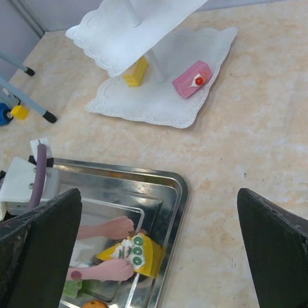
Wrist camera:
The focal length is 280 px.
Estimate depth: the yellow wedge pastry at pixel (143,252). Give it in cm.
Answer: Approximately 35.2 cm
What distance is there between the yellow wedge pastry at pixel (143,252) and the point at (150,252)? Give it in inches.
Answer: Approximately 0.5 in
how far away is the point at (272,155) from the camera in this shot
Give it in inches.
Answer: Approximately 15.1 in
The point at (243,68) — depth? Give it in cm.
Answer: Approximately 49.4 cm
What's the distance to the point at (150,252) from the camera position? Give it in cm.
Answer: Approximately 36.0 cm
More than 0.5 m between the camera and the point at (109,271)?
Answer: No
